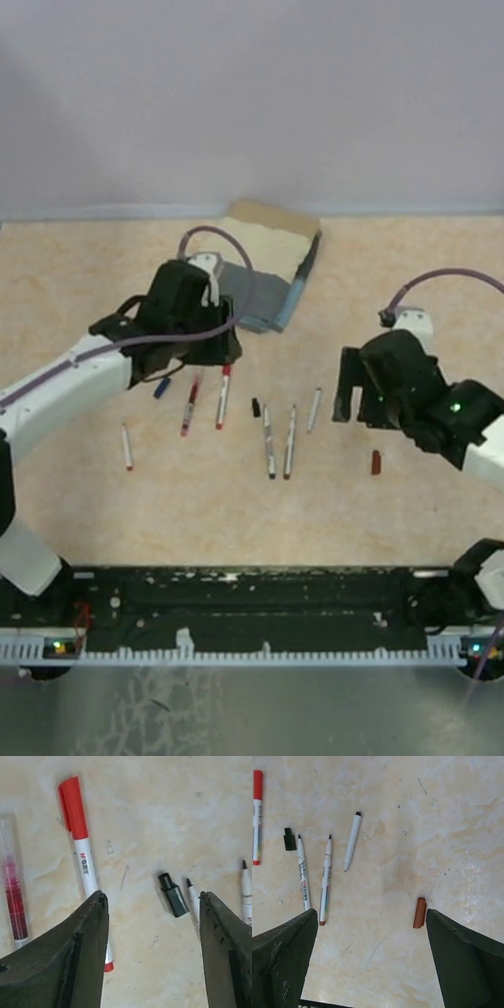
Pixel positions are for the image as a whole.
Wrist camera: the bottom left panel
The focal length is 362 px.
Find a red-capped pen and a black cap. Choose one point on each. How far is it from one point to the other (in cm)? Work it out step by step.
Red-capped pen: pixel (80, 864), depth ~ 25.1 cm
Black cap: pixel (171, 895), depth ~ 26.9 cm
Gap in the image plane ~ 6.9 cm
Depth gap = 26.9 - 25.1 = 1.8 cm
Total distance = sqrt(gap in the image plane**2 + depth gap**2) = sqrt(6.9**2 + 1.8**2) = 7.1 cm
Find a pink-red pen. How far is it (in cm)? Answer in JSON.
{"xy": [10, 877], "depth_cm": 23.9}
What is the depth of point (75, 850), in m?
0.26
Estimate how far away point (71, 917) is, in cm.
11.7
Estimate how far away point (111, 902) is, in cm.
26.8
